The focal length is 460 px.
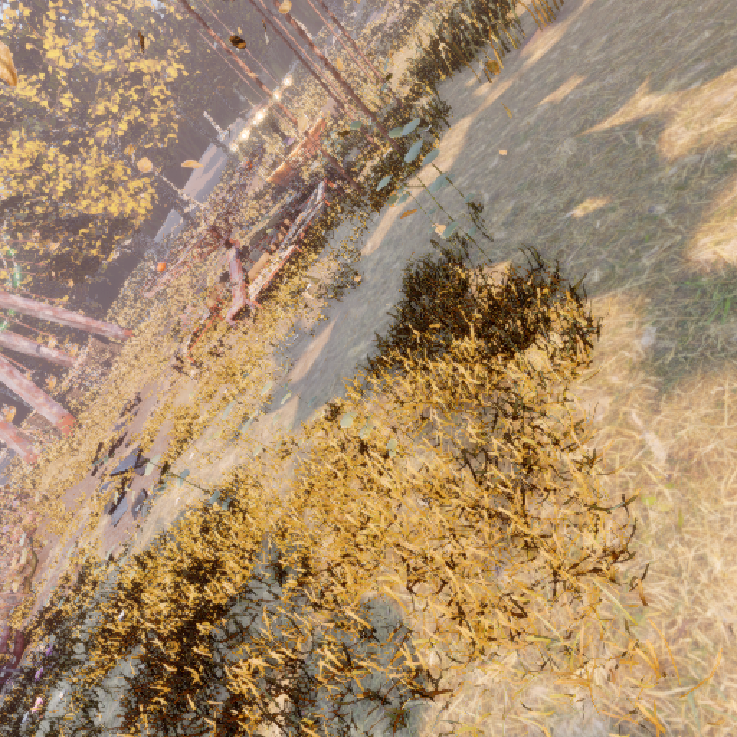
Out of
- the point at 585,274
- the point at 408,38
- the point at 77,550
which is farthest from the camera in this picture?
the point at 408,38

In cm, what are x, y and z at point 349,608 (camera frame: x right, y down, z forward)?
(-22, 295, 561)

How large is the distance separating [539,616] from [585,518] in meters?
0.97

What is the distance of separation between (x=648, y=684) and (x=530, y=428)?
242 centimetres

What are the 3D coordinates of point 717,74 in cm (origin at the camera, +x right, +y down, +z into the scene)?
(510, -428, 658)

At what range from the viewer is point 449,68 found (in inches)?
695

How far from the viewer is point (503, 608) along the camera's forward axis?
14.0ft

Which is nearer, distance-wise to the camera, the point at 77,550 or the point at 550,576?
the point at 550,576

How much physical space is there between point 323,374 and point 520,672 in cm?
799

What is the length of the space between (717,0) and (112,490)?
82.5 feet

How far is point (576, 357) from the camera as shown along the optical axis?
204 inches

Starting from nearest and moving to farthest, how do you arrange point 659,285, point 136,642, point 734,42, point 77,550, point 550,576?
point 550,576, point 659,285, point 734,42, point 136,642, point 77,550

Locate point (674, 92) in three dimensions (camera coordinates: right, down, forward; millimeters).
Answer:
(4786, -4287, 7066)

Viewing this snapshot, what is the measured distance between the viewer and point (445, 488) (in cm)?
585

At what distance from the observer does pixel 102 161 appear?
48780 millimetres

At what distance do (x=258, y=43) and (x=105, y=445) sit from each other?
2559 inches

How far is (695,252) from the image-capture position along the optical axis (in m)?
5.09

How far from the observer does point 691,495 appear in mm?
3754

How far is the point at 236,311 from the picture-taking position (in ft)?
72.5

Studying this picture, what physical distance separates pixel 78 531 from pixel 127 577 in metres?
15.1

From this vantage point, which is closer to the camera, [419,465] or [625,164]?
[419,465]

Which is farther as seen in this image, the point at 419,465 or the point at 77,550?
the point at 77,550

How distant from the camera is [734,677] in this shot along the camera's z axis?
2.97 meters
